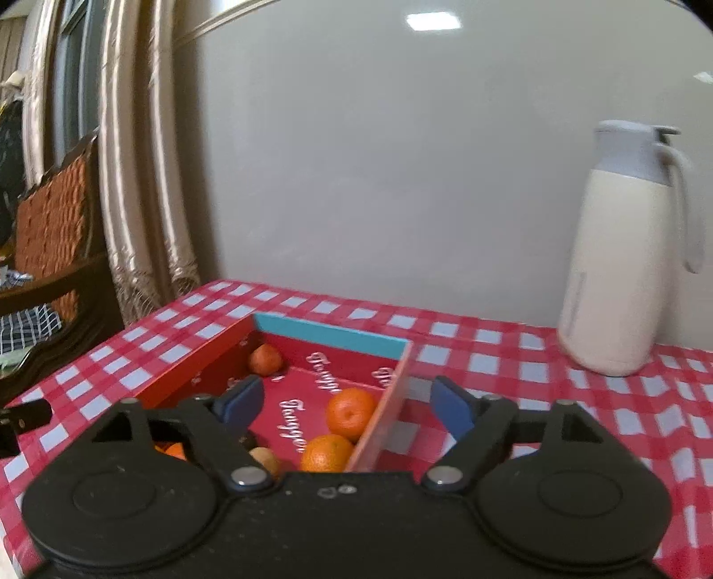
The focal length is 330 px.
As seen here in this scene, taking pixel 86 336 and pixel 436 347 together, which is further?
pixel 86 336

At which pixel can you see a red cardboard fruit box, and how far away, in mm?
[332,335], 302 mm

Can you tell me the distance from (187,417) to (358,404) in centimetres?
16.8

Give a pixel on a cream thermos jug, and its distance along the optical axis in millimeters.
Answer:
(624, 250), 227 millimeters

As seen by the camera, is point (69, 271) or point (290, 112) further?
point (69, 271)

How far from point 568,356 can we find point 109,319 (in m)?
0.914

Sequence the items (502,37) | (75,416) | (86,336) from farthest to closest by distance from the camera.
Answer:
(86,336)
(502,37)
(75,416)

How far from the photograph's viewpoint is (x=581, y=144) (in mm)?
308

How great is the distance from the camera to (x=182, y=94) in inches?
21.33

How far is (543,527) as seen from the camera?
0.037m

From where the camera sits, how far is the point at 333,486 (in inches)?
2.18

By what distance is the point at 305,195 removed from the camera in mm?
520

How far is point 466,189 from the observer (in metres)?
0.408

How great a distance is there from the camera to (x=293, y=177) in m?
0.517

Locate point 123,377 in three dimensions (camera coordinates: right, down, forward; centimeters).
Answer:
(-26.0, 8.7, 31.9)

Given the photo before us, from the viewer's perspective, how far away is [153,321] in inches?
17.53

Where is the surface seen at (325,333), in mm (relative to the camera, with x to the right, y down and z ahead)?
(-20, 28, 305)

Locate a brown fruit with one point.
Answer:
(263, 459)

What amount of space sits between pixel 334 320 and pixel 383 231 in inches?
6.12

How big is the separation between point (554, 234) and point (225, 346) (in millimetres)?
417

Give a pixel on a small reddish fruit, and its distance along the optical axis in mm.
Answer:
[265,359], 316 mm
